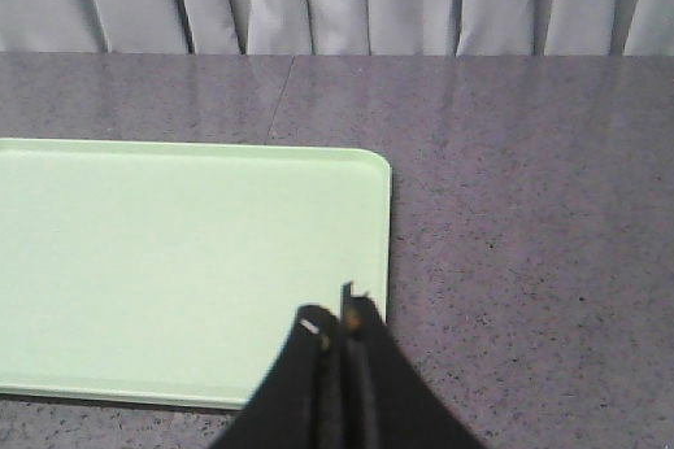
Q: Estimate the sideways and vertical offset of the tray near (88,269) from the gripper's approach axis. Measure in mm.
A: Left by 166 mm; down by 142 mm
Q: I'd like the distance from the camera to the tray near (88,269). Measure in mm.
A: 437 mm
